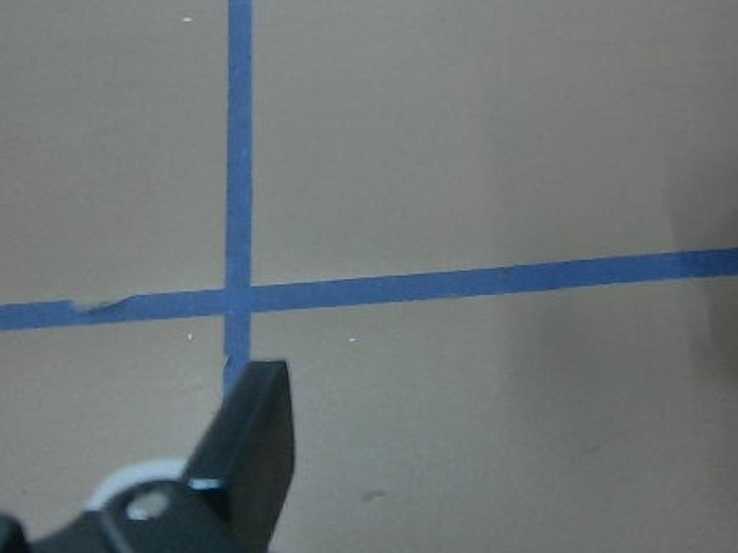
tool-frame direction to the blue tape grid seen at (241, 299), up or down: Down
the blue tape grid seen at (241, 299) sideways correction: Left 10.3cm
